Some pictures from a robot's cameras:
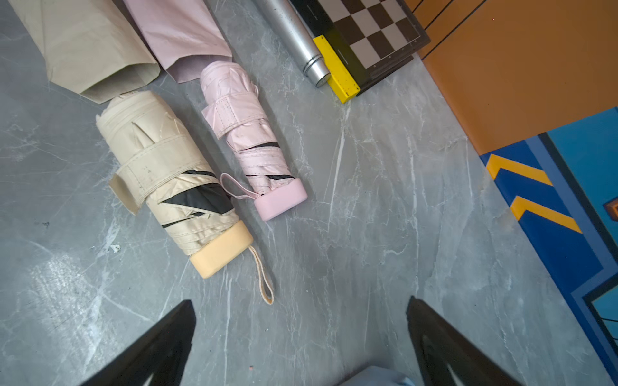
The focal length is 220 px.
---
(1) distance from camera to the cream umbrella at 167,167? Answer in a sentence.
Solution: Relative to the camera, the cream umbrella at 167,167 sits at a depth of 178 millimeters.
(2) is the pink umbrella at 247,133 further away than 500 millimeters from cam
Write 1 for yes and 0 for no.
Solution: 0
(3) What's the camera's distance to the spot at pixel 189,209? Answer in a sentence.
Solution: From the viewpoint of this photo, the spot at pixel 189,209 is 179 millimeters away.
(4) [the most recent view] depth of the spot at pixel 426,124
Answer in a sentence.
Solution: The camera depth at the spot at pixel 426,124 is 359 millimeters.
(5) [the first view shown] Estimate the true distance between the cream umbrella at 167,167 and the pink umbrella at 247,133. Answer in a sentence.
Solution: A string stretched from the cream umbrella at 167,167 to the pink umbrella at 247,133 would measure 75 millimeters.
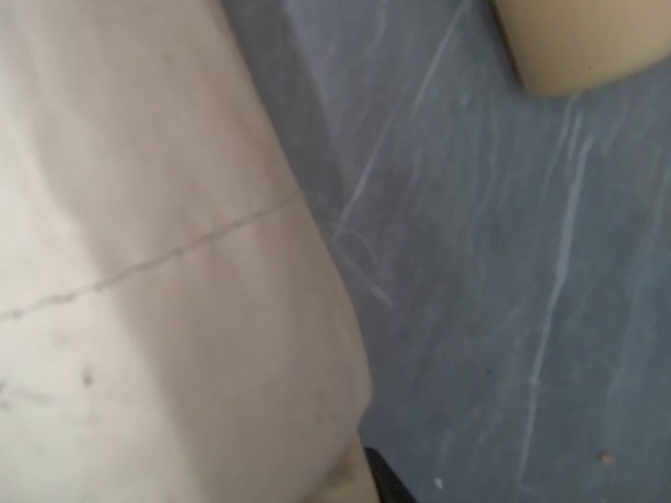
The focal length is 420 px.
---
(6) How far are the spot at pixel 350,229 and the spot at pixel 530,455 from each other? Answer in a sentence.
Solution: The 3D distance between the spot at pixel 350,229 and the spot at pixel 530,455 comes to 74 millimeters.
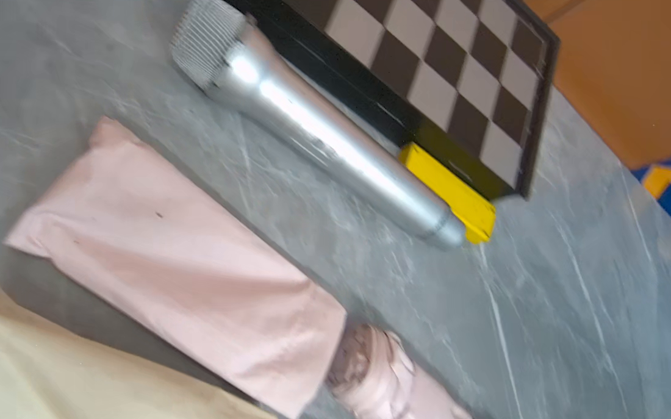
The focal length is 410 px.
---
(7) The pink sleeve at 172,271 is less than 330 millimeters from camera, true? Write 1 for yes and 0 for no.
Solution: 1
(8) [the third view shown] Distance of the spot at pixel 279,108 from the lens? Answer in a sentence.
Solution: Seen from the camera, the spot at pixel 279,108 lies at a depth of 256 millimeters.
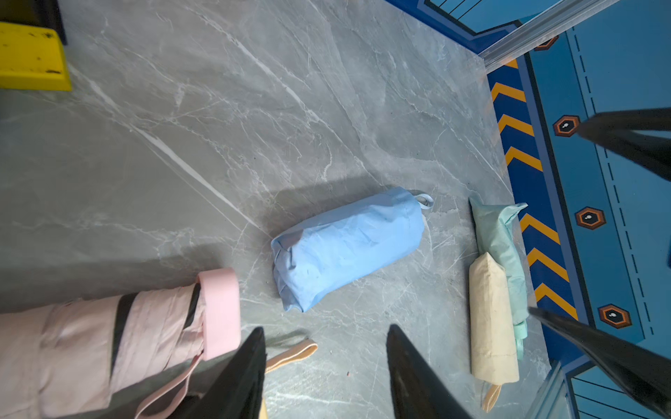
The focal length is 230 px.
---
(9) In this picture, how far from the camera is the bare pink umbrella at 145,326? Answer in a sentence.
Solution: Seen from the camera, the bare pink umbrella at 145,326 lies at a depth of 129 millimeters.
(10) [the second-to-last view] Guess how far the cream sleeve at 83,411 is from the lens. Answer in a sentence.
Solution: The cream sleeve at 83,411 lies at roughly 152 millimeters from the camera.
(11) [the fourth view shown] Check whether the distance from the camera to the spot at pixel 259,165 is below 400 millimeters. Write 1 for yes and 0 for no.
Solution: 1
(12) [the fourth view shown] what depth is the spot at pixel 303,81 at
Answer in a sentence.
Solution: Along the camera's viewing axis, the spot at pixel 303,81 is 262 millimeters out.
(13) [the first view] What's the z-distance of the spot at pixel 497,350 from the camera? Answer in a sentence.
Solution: The spot at pixel 497,350 is at a depth of 302 millimeters.
